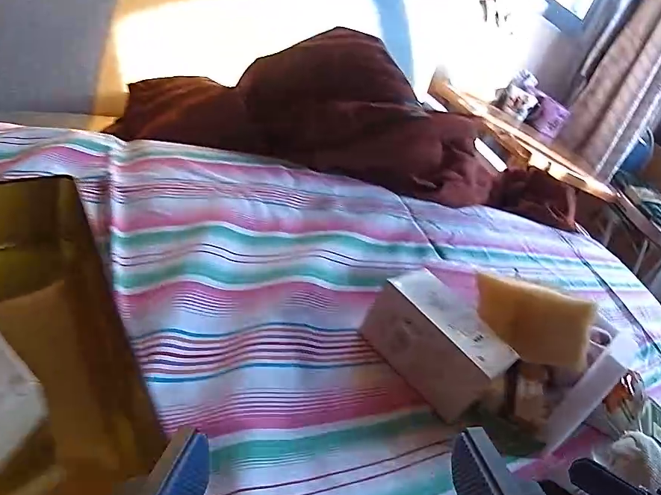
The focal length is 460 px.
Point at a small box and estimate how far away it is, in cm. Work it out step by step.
Position in the image: (423, 329)
Edges: (383, 286), (485, 390)
Size in the image = √((485 − 383)² + (390 − 286)²) = 146 px
Actual size ≈ 9.4 cm
Depth = focal length × actual size ÷ size in the image = 460 × 9.4 ÷ 146 = 29.6 cm
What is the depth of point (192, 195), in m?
0.36
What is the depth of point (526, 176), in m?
0.69
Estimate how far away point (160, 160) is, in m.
0.38
